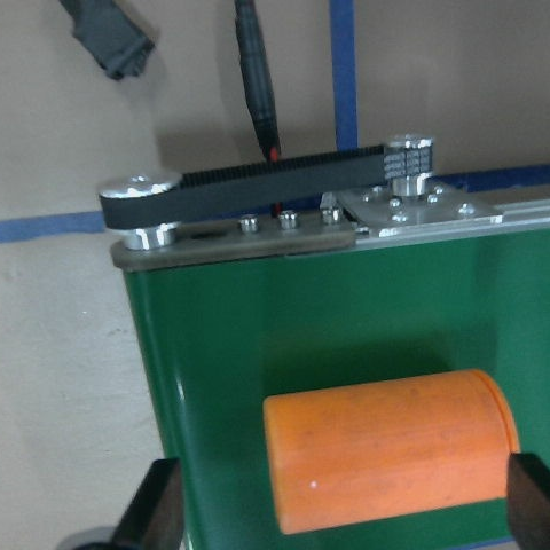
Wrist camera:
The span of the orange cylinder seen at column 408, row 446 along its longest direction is 3 in.
